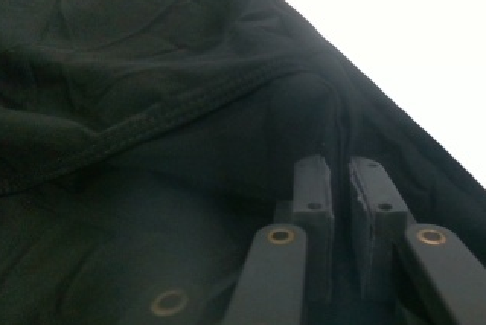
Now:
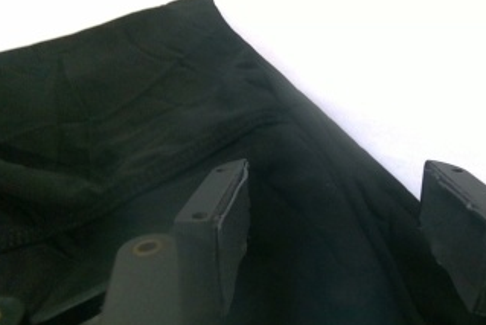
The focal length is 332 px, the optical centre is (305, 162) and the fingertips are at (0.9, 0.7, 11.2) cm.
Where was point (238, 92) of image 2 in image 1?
[253, 36]
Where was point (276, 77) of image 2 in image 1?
[297, 20]
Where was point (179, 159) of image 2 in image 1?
[186, 107]
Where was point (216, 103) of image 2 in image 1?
[228, 46]
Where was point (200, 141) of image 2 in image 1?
[211, 89]
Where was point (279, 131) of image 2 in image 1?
[300, 81]
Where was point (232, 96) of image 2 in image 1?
[246, 40]
